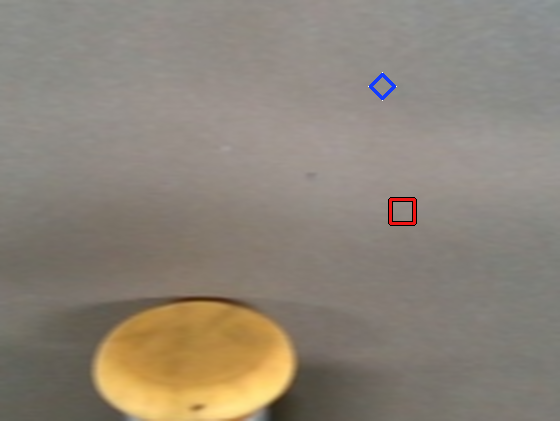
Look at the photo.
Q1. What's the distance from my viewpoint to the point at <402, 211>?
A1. 0.161 metres

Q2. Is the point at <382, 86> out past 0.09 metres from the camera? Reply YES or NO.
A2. YES

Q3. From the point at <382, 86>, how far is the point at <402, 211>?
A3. 0.027 metres

